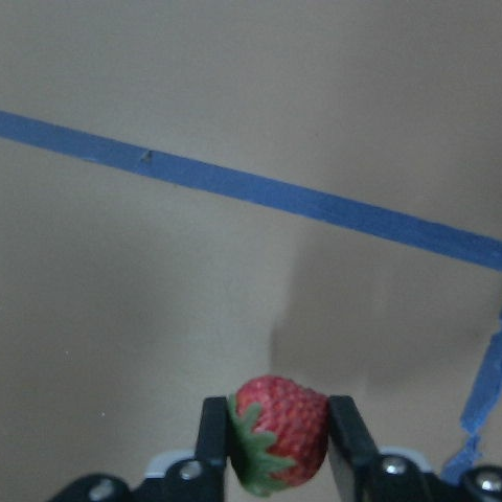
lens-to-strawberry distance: 14 cm.
